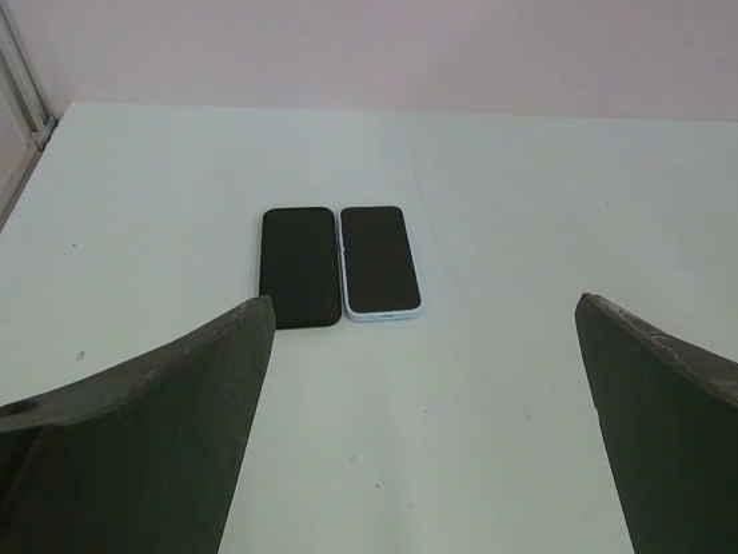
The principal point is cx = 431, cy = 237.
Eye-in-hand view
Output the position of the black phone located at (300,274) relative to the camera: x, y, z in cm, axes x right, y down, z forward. (-12.8, 3.5, 51.0)
